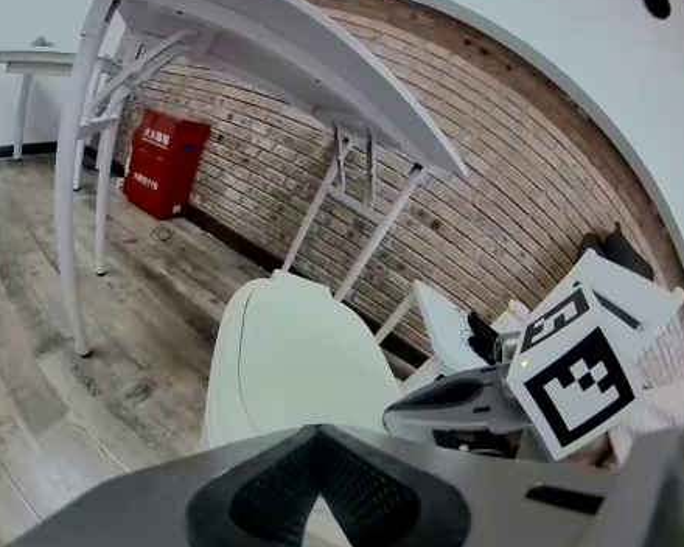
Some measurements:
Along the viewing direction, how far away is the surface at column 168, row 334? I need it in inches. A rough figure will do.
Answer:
Approx. 22 inches
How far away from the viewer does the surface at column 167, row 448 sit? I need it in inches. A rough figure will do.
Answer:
Approx. 13 inches
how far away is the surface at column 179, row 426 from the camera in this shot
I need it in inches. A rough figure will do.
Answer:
Approx. 15 inches
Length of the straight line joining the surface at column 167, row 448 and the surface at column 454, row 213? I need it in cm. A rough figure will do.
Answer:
Approx. 119 centimeters
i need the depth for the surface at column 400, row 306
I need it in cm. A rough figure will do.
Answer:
Approx. 74 centimeters
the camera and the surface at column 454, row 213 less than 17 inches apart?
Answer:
No
